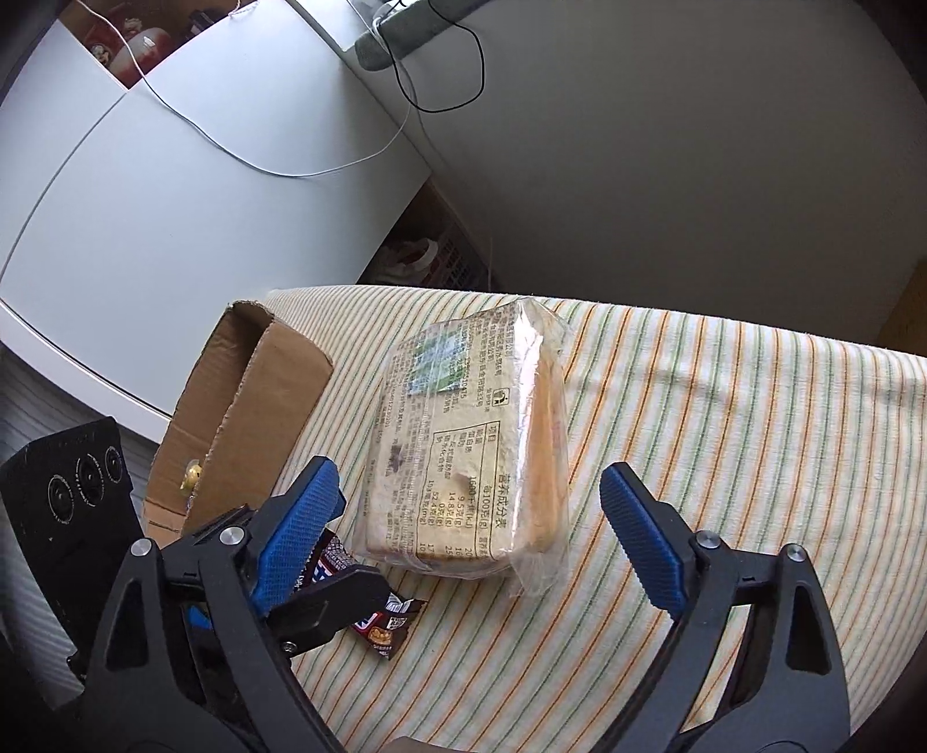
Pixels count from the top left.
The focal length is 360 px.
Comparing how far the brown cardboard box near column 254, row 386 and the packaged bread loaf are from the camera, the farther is the brown cardboard box.
